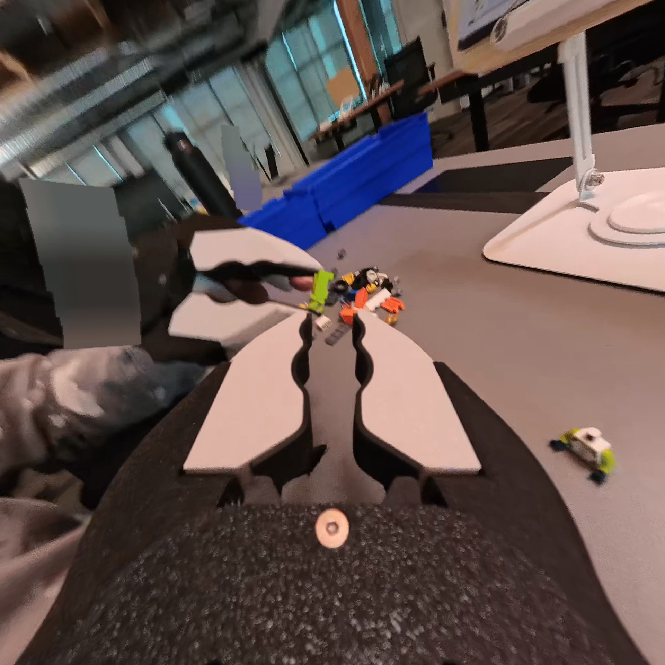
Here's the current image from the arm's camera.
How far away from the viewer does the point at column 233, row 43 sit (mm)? 4821 millimeters
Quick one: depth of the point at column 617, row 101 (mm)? 1987 millimeters
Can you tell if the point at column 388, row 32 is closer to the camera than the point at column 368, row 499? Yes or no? no
